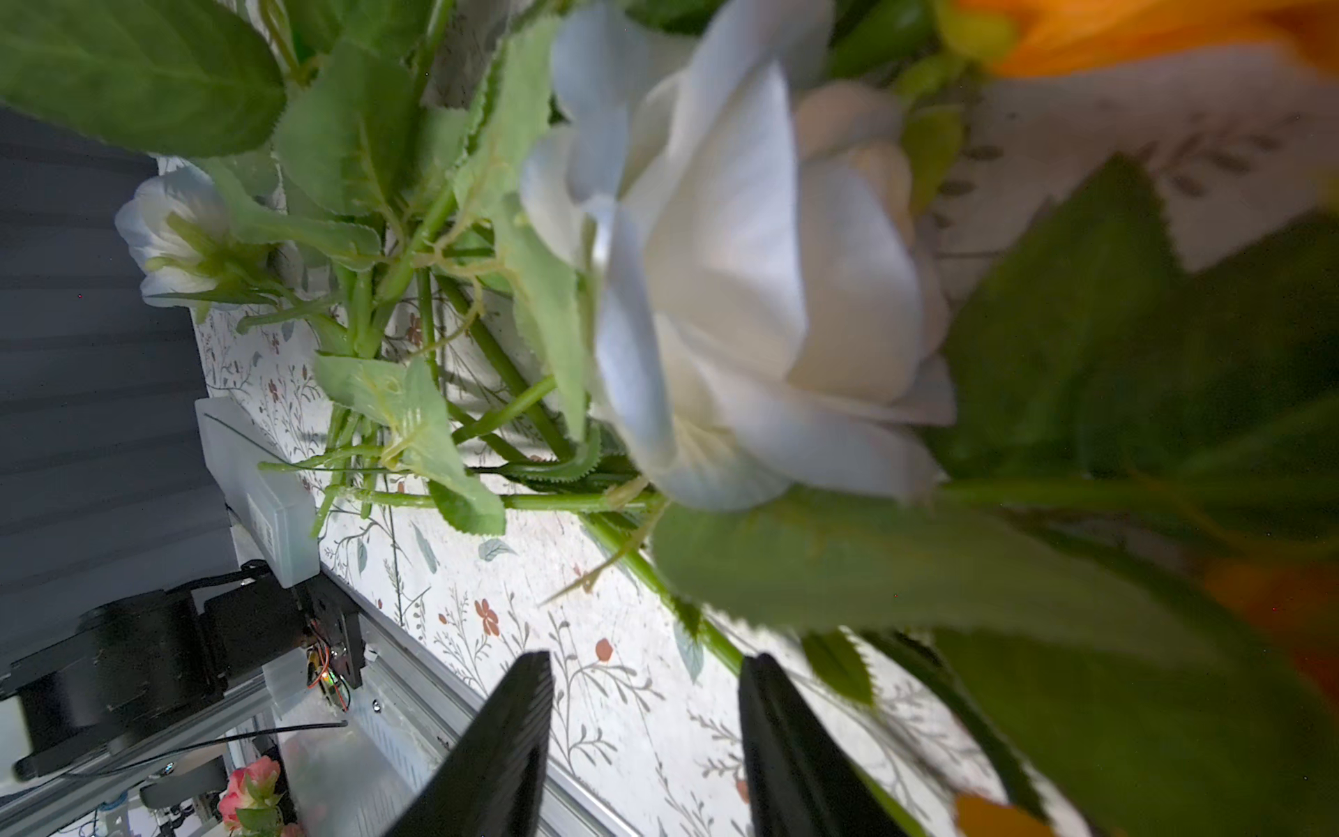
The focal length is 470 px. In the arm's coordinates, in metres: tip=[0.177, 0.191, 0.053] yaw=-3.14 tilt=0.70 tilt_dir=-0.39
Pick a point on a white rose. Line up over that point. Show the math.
White rose: pixel (739, 289)
Where the gripper would land: (754, 575)
Gap right in the image ≈ 0.025 m (measured in the arm's xy plane; from this camera angle, the point appears left of the landing spot)
Gap up in the image ≈ 0.071 m
Image right, in the arm's axes = (cos(yaw), sin(yaw)) = (cos(-3.14), sin(-3.14)) = (-1.000, -0.002)
Image up, in the arm's axes = (-sin(yaw), cos(yaw)) = (0.002, -1.000)
Move = gap right × image right + gap up × image up = 0.025 × (-1.000, -0.002) + 0.071 × (0.002, -1.000) = (-0.025, -0.071) m
Target = tip + move = (0.177, 0.191) + (-0.025, -0.071) = (0.152, 0.120) m
Distance to move = √((-0.025)² + (-0.071)²) = 0.075 m
Lined up before the move (within 0.02 m)? 0.075 ≥ 0.02, so no
